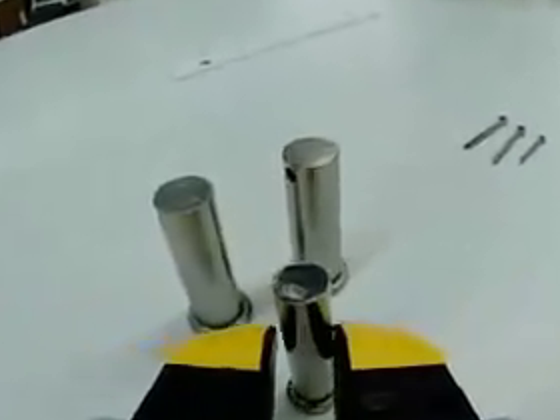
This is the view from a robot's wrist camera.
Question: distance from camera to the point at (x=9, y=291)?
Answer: 18.8 cm.

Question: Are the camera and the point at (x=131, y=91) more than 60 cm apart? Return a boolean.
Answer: False

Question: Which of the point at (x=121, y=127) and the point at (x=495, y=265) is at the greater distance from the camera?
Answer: The point at (x=121, y=127).

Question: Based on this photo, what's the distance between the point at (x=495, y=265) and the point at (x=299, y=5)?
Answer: 53.3 cm.

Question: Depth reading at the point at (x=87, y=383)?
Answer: 14.9 cm.

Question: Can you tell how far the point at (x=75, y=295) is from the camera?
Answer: 18.6 cm.

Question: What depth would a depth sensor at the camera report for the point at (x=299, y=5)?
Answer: 58.5 cm.

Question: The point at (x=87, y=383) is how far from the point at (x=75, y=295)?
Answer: 5.1 cm.

